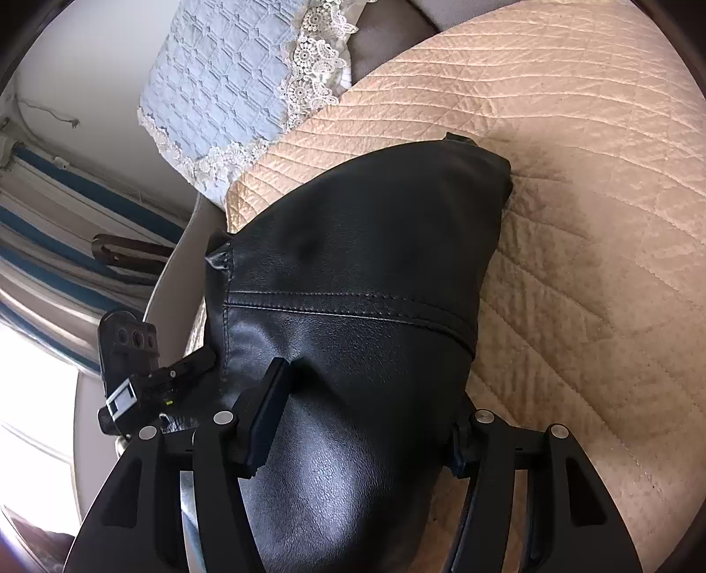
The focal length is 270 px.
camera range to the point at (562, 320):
10.0 centimetres
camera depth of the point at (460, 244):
10.6 centimetres
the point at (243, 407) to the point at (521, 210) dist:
17.8 centimetres
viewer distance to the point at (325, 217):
11.7 centimetres
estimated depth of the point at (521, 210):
13.9 centimetres
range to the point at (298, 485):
8.8 centimetres
